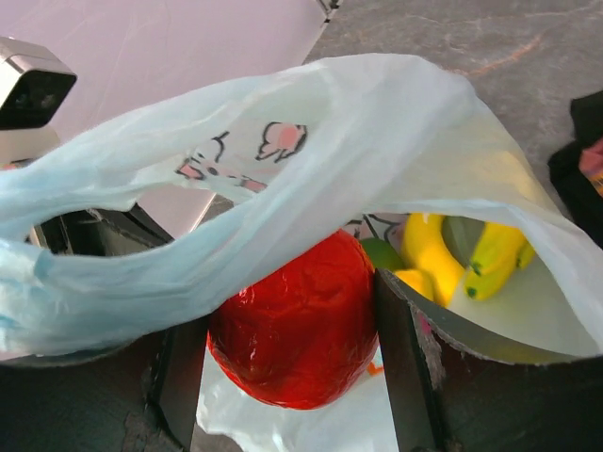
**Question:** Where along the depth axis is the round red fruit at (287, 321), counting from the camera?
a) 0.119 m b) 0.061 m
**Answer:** a

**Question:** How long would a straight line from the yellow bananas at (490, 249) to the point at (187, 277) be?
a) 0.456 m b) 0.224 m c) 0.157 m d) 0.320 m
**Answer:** b

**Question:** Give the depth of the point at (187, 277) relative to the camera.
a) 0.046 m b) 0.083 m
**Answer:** b

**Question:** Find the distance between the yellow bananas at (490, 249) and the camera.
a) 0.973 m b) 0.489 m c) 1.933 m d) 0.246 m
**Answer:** d

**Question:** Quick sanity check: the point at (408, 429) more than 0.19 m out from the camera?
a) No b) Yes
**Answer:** a

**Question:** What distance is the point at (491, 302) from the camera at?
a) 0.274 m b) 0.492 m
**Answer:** a

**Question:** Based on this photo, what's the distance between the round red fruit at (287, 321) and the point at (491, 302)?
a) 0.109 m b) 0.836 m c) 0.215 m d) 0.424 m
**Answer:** c

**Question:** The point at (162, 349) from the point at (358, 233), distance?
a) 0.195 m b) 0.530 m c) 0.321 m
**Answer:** c

